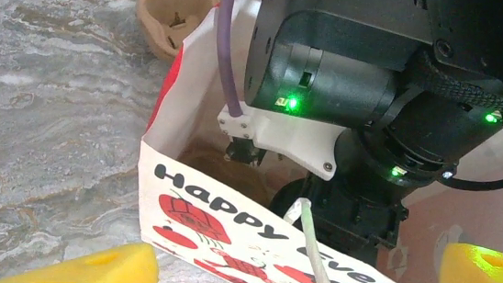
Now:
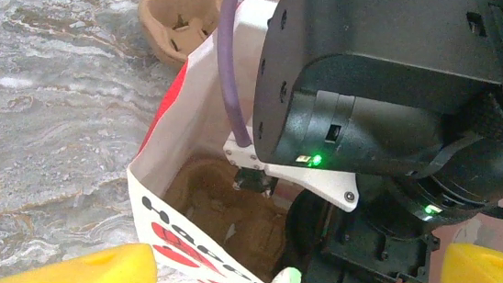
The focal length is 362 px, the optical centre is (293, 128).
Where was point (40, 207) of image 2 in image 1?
[43, 200]
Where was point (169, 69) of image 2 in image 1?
[166, 65]
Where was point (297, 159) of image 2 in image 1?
moved
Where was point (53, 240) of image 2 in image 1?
[56, 232]
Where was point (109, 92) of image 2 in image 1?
[108, 88]
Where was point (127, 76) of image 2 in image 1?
[125, 73]
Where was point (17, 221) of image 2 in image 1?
[21, 214]
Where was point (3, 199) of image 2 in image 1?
[6, 193]
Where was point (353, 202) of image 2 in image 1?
moved
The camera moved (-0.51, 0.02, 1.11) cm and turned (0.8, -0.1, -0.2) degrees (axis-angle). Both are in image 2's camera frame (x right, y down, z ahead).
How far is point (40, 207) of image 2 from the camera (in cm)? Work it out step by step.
Same point in image 1: (43, 200)
Lens distortion: small
With the camera's turn undone = (43, 200) rotated by (-0.8, 0.1, 0.2) degrees = (43, 204)
Disparity in x = 43 − 40 = 3 px, too small to triangulate
Depth by eye ≈ 33.6 cm
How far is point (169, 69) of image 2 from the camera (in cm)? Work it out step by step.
Same point in image 1: (166, 65)
Lens distortion: small
With the camera's turn undone = (166, 65) rotated by (-0.8, 0.1, 0.2) degrees = (167, 70)
Disparity in x = 167 − 169 = -2 px, too small to triangulate
Depth by eye ≈ 44.2 cm
